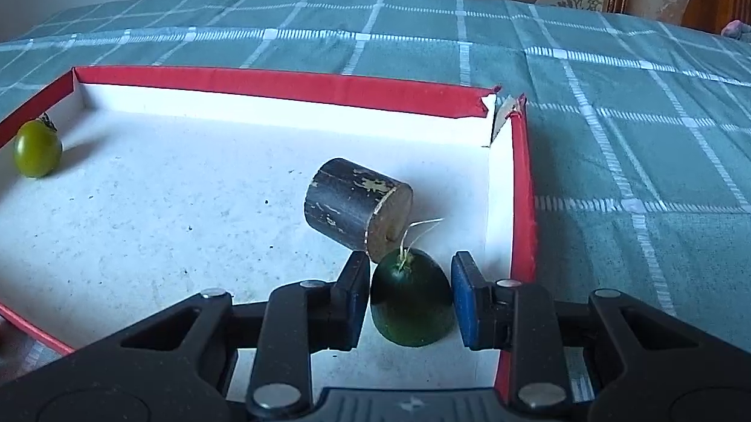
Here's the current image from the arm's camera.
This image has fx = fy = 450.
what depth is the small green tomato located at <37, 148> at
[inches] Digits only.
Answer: 7.9
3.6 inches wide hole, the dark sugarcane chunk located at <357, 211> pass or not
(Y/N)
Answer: Y
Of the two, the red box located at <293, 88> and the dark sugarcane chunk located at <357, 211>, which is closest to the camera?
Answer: dark sugarcane chunk
